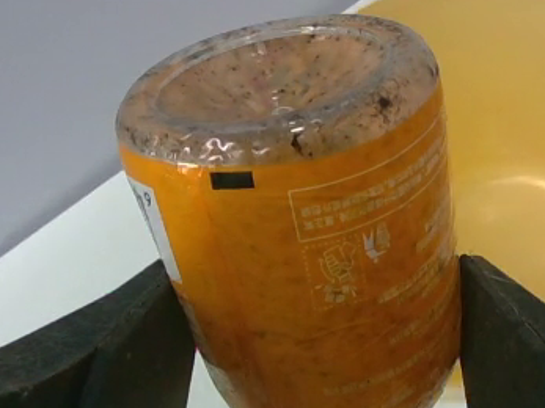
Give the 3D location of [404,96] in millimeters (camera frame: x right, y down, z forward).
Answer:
(20, -17, 93)

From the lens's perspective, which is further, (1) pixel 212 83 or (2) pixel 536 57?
(2) pixel 536 57

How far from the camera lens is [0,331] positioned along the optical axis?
0.768 metres

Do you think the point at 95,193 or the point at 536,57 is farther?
the point at 95,193

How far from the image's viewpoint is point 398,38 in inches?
4.28

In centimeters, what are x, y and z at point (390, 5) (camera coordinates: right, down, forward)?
(7.0, -11.8, 35.7)

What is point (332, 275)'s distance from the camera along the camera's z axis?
10.1 centimetres

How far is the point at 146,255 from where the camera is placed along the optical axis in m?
0.705

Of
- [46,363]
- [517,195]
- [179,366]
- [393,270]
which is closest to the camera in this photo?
[46,363]

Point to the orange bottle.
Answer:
(322,269)

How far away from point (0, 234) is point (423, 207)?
0.789 metres

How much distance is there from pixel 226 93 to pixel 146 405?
0.185 ft

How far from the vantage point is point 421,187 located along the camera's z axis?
0.331 feet

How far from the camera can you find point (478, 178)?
495mm

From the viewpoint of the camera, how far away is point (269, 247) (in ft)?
0.322

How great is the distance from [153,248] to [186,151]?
623 millimetres

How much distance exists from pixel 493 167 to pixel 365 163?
0.428 metres

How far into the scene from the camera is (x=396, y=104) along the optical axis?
92mm
